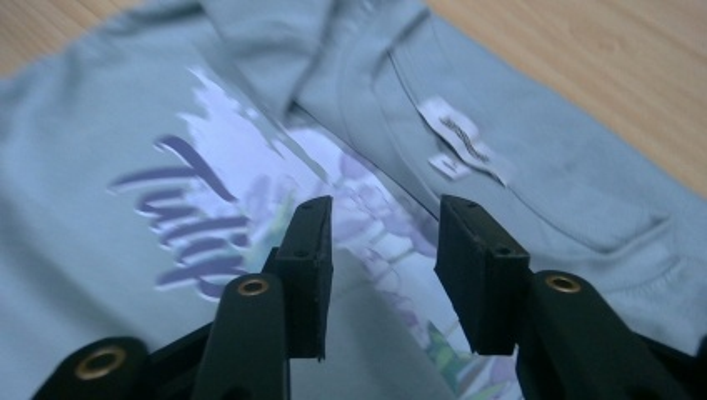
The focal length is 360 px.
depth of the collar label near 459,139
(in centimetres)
15.8
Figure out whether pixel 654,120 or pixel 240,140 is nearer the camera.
pixel 240,140
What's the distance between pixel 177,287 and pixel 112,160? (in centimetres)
6.7
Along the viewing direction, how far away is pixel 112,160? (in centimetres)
15.8
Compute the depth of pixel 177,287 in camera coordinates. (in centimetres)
13.8
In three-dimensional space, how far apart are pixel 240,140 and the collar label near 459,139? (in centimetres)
9.8
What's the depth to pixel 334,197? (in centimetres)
15.7
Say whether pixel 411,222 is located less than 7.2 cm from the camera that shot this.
nope
